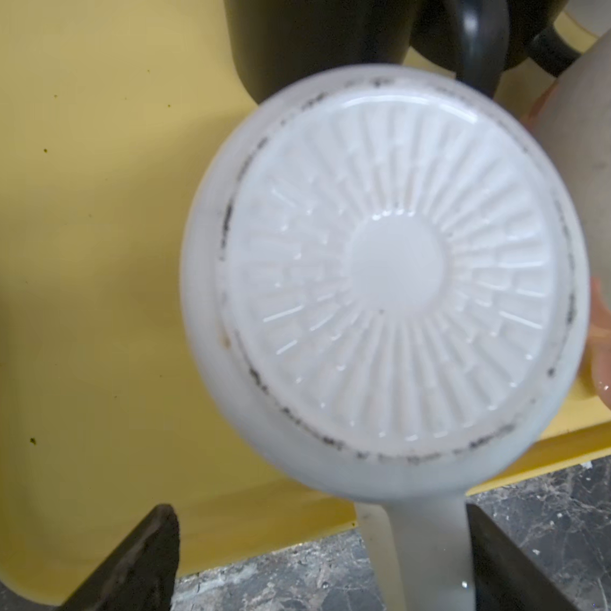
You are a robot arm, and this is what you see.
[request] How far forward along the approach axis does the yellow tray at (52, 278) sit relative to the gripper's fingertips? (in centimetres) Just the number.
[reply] 8
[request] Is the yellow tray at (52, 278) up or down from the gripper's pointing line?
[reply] up
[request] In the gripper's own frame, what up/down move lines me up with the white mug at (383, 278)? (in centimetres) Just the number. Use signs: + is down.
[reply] -6
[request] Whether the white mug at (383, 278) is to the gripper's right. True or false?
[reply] true
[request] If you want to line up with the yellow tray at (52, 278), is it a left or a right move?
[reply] left
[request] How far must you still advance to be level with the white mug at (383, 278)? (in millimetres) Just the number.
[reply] 8
